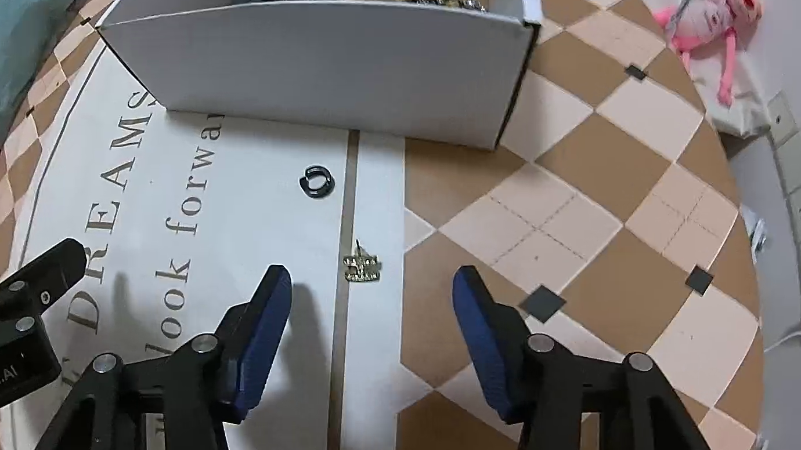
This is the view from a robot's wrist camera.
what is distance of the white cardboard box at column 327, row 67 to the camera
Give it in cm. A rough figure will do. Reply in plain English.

Measured from the camera, the white cardboard box at column 327, row 67 is 12 cm away.

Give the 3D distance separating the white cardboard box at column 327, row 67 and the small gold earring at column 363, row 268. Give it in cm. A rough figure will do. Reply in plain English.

The straight-line distance between the white cardboard box at column 327, row 67 and the small gold earring at column 363, row 268 is 7 cm.

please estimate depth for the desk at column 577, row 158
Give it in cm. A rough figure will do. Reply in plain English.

The depth of the desk at column 577, row 158 is 14 cm.

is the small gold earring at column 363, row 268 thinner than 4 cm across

yes

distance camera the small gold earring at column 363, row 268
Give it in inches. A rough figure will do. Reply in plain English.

The small gold earring at column 363, row 268 appears at a camera distance of 5 in.

